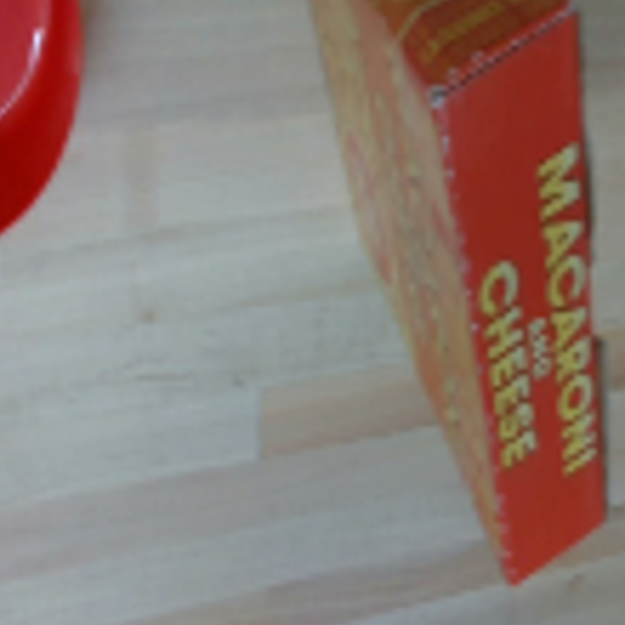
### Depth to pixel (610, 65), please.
35.6 cm

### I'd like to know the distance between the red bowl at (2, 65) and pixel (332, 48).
13.5 cm

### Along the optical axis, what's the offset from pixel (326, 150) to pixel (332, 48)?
-5.4 cm

